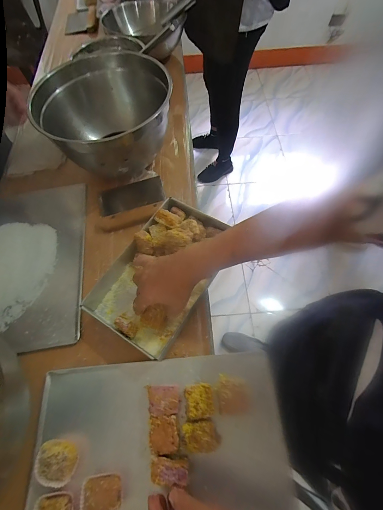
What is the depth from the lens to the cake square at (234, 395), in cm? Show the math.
Opposite edges: (226, 375), (226, 415)
True size parallel to the image plane ≈ 5.8 cm
Apparent size = 415 - 375 = 40 px
Focal length ≈ 250 px
Depth = focal length * true size / apparent size = 250 * 5.8 / 40 = 36.2 cm
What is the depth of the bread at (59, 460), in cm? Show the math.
Opposite edges: (55, 439), (55, 488)
True size parallel to the image plane ≈ 6.9 cm
Apparent size = 488 - 439 = 49 px
Depth = focal length * true size / apparent size = 250 * 6.9 / 49 = 35.2 cm
